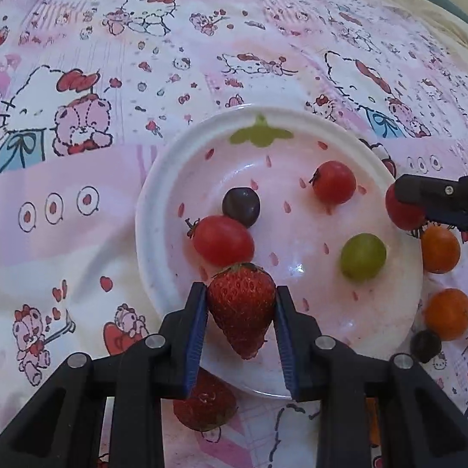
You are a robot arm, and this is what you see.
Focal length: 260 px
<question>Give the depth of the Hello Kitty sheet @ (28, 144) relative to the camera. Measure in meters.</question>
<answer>Looks like 0.130 m.</answer>
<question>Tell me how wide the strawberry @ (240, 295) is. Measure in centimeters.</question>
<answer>3.1 cm, roughly.</answer>
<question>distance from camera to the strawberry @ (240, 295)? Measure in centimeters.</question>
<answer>Approximately 10.7 cm.</answer>
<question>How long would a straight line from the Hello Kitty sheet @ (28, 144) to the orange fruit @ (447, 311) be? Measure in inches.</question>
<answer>They're about 12.8 in apart.</answer>
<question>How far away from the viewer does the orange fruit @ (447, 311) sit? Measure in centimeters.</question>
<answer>Its depth is about 14.7 cm.</answer>
